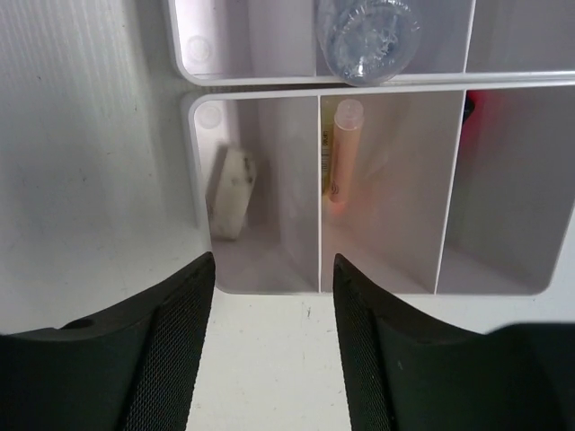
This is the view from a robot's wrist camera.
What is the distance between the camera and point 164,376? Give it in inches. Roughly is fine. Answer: 3 inches
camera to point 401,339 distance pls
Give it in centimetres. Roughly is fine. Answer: 6 centimetres
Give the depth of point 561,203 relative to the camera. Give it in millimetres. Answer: 150 millimetres
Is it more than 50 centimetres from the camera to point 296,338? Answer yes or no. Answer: no
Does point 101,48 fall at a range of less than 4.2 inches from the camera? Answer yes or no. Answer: no
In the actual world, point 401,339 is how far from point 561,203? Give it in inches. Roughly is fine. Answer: 5 inches
